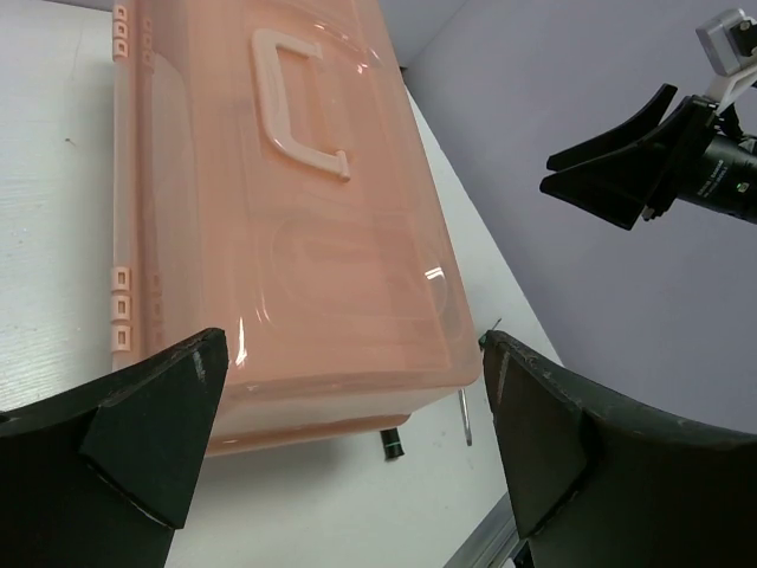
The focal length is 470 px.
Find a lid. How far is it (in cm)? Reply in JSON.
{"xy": [272, 237], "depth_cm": 27.1}
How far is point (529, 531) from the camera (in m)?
0.106
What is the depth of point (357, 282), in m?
0.289
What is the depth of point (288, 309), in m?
0.256
